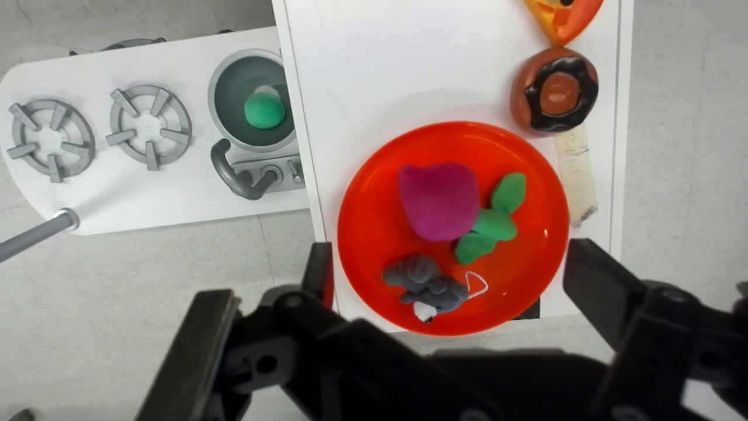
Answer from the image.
Reading the scene left to right like a line of text, which comes first, the brown donut or the purple plush toy?
the purple plush toy
In top-left-origin pixel coordinates, is the y of the purple plush toy minus the y of the brown donut negative or positive?
positive
In a left-right mirrored copy of the photo, which side of the brown donut is the purple plush toy on, left or right?
right
If a lidar swept both from the same distance, which of the red plate seen at 377,238 or the purple plush toy would it hit with more beams?
the red plate
Would a positive result for the width of the red plate seen at 377,238 minus the width of the brown donut indicate a calculation mistake?
no
After turning the picture upside down, would the brown donut end up nearer the top edge than the purple plush toy?
no
